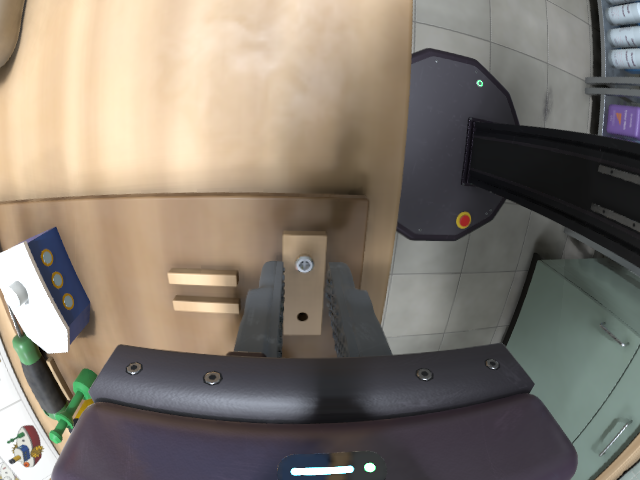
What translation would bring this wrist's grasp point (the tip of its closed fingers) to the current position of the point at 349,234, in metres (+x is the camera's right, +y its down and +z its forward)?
(0.025, -0.023, 0.022)

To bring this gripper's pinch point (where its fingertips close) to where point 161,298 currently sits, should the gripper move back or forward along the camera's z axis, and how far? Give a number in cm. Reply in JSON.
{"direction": "forward", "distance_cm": 2.8}

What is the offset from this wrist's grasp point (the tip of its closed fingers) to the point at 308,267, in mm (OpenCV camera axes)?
(1, -5, 11)

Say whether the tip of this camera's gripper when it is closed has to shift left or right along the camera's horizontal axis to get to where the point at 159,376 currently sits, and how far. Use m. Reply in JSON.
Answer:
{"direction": "left", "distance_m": 0.030}

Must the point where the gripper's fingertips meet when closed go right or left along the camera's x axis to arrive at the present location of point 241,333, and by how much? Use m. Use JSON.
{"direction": "left", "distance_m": 0.019}

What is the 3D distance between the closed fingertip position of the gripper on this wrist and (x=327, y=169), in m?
0.068

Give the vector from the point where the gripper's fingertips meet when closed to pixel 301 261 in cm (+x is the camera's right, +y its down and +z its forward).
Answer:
(-0.3, -0.8, 0.9)

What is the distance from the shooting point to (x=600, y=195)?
12.86 inches

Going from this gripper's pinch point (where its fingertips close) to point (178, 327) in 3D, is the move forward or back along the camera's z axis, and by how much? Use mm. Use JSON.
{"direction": "forward", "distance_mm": 37}

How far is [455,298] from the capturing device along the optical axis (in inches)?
47.34

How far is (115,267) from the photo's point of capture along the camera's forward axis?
0.180 m

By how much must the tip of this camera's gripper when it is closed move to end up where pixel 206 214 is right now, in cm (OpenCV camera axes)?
(-5.8, -3.5, 1.0)

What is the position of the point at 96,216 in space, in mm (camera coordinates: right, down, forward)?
(-145, -15, 166)

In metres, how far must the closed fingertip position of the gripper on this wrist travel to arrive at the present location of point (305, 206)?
0.041

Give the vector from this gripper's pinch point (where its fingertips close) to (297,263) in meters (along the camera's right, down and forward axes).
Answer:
(-0.005, -0.007, 0.009)

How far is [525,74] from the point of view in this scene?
2.901ft

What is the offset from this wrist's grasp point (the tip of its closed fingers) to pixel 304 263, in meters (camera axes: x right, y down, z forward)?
(-0.001, -0.007, 0.013)
